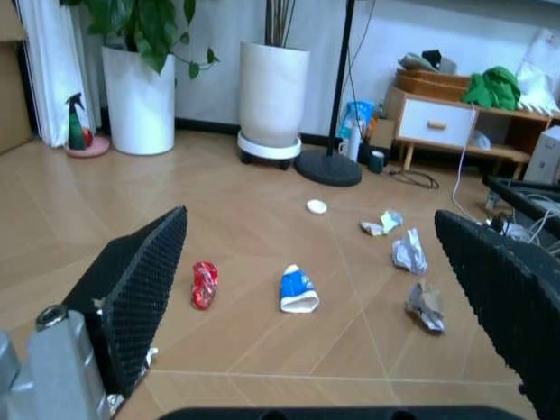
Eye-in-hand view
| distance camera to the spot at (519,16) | 6.6 feet |
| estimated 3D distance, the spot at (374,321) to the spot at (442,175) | 5.0 feet |
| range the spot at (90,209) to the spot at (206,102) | 3.6 feet |
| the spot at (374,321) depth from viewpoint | 2.9 feet |
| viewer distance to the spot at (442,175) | 6.7 feet |
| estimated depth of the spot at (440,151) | 7.4 feet |
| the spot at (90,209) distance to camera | 3.8 feet |
